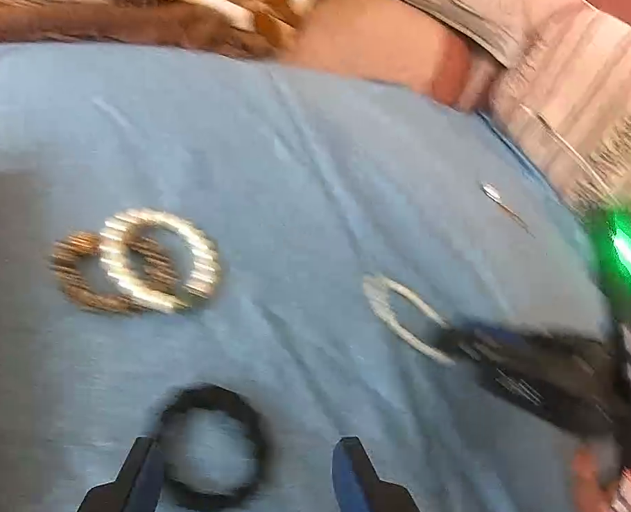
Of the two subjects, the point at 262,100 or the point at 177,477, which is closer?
the point at 177,477

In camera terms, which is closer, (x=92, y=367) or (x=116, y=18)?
(x=92, y=367)

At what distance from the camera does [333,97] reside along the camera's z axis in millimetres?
490

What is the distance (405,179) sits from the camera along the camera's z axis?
0.41 metres

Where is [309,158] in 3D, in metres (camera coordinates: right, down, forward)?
(-0.003, -0.084, 0.360)

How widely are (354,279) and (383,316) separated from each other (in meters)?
0.03

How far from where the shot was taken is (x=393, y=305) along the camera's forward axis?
27.8 centimetres

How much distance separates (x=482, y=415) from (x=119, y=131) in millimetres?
322

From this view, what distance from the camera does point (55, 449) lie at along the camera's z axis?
132 millimetres

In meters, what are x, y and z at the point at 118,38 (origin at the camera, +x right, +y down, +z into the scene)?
(-0.213, -0.268, 0.416)

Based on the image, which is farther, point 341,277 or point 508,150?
point 508,150

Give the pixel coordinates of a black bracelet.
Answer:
(213, 449)

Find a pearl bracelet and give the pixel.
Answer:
(161, 269)

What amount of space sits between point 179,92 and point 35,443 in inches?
12.87

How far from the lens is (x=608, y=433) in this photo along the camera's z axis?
5.63 inches

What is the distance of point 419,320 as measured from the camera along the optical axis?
0.28 metres

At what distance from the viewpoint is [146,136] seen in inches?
11.68

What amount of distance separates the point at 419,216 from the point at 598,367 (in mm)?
229

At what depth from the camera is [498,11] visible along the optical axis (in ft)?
1.84
